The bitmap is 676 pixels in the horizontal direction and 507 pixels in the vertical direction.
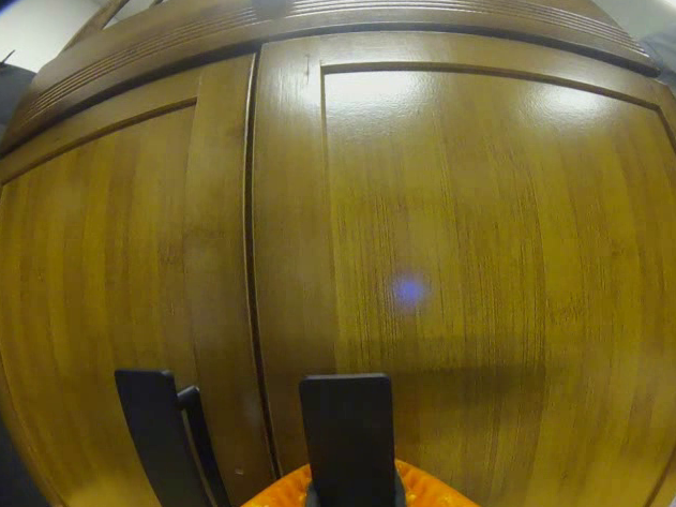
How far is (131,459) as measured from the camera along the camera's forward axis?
0.572ft

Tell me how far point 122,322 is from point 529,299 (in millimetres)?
241

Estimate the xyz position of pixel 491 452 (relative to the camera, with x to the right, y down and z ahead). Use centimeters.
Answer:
(8.7, 12.5, 14.9)

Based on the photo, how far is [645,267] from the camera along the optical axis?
0.500 ft

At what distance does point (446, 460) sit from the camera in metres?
0.152

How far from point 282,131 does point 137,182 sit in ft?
0.333

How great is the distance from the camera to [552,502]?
0.453 feet

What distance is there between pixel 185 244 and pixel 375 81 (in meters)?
0.154

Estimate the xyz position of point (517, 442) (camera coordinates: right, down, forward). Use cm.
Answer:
(10.3, 11.8, 14.9)

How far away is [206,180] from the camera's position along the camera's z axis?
0.187 metres

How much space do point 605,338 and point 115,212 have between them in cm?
31.9

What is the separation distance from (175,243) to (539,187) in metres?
0.209

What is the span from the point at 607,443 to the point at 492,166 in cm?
21.4

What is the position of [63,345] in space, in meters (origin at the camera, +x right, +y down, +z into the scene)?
(-0.209, 0.066, 0.189)

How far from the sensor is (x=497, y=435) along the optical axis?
0.151 metres

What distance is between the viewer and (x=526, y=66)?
0.180 meters

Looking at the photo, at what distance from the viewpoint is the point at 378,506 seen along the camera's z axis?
0.097 m

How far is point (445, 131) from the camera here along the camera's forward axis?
0.176m
